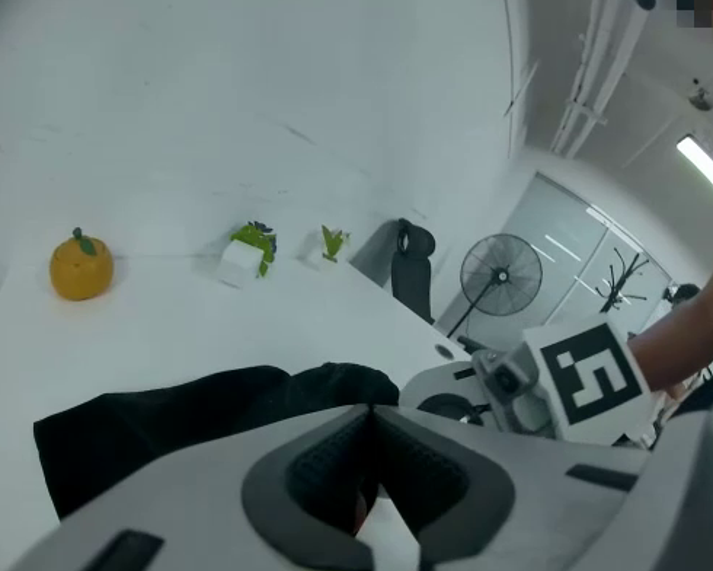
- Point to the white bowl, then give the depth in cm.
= Not visible
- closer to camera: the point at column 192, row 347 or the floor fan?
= point at column 192, row 347
